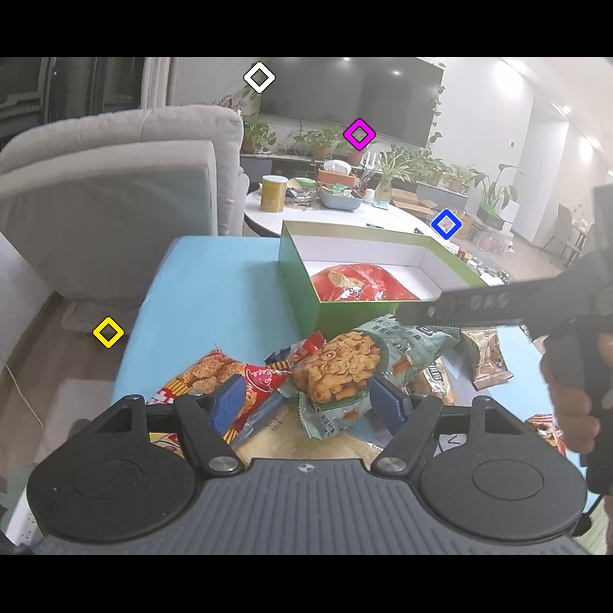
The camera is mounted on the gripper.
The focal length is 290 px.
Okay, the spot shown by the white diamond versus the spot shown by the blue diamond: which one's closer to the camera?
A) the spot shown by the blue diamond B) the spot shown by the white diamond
B)
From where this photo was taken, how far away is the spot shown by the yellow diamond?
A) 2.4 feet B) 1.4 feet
A)
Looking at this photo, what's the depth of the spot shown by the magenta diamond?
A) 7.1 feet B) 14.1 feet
A)
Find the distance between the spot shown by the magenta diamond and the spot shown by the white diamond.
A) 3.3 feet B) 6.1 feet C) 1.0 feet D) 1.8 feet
A)
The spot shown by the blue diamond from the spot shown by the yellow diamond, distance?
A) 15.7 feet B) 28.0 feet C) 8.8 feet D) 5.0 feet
C)
